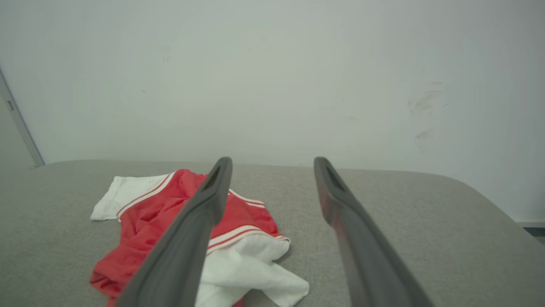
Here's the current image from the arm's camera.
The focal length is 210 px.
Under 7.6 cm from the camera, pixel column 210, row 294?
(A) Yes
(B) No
(B)
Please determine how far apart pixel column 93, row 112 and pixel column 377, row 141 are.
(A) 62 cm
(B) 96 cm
(B)
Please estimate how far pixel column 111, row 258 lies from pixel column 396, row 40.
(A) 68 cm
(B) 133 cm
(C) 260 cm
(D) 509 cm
(A)
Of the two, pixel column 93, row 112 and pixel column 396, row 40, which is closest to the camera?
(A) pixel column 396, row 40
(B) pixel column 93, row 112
(A)
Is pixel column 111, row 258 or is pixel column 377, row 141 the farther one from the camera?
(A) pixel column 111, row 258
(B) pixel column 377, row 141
(B)
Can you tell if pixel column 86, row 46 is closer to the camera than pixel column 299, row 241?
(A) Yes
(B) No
(B)
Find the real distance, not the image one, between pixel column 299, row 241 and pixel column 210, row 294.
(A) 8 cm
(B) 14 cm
(B)
